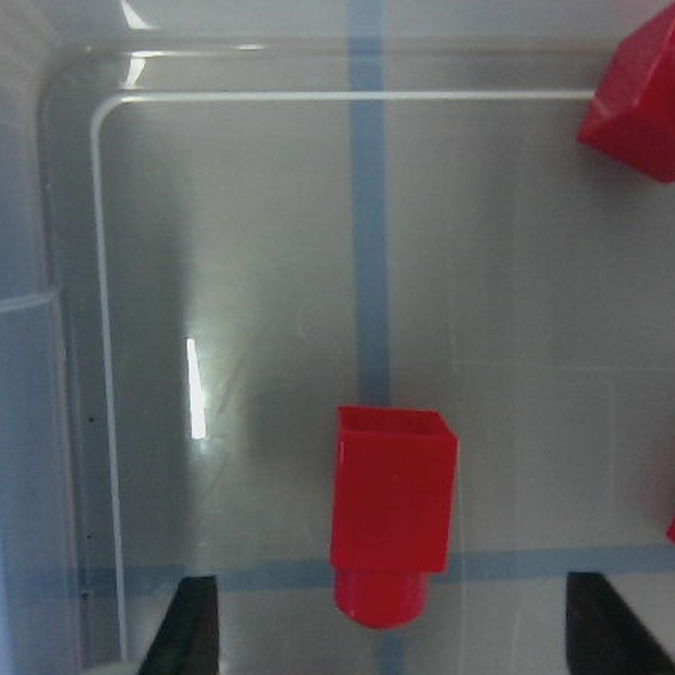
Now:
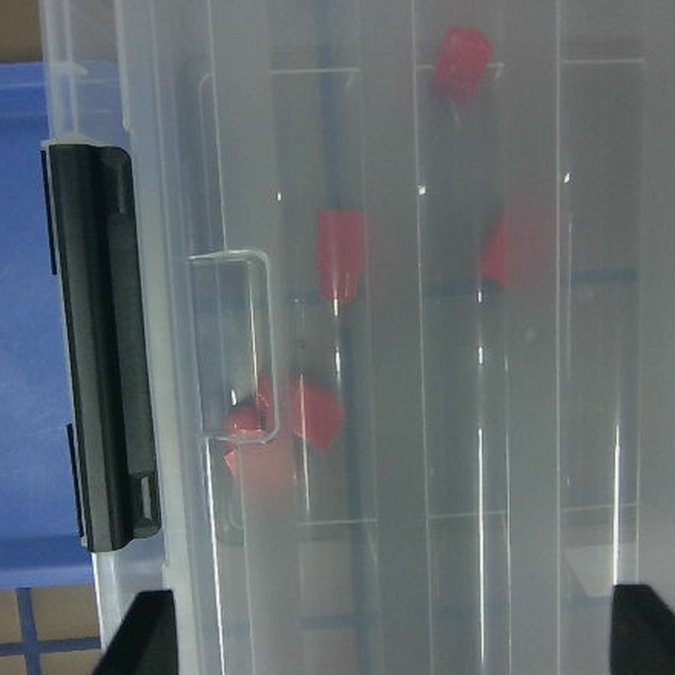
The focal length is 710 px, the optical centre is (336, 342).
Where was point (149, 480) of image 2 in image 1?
out of view
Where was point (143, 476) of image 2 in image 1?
out of view
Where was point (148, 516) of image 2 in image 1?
out of view
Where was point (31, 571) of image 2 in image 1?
out of view
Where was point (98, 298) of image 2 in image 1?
out of view
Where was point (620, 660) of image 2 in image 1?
on the gripper
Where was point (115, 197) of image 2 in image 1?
out of view
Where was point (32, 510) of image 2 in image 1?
out of view
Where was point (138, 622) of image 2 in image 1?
on the gripper
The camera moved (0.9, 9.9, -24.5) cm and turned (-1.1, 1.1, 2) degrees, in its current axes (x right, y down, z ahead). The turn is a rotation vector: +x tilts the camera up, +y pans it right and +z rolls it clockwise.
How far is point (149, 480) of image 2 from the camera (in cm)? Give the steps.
In image 1: out of view, so can't triangulate
Depth by eye ≈ 33.2 cm
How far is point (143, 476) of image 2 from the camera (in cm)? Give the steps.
In image 1: out of view, so can't triangulate
Depth by eye ≈ 33.1 cm
